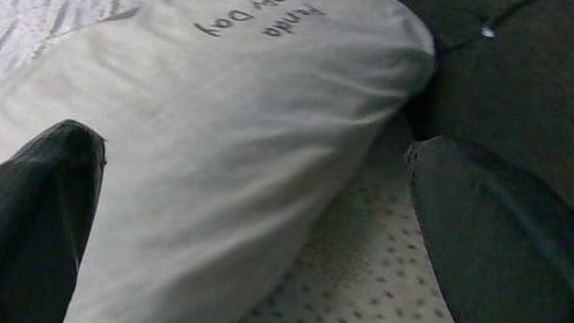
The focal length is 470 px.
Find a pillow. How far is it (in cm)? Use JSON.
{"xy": [197, 134], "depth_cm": 36.4}
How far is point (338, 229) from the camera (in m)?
0.491
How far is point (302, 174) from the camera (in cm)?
38.9
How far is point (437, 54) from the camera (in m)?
0.548
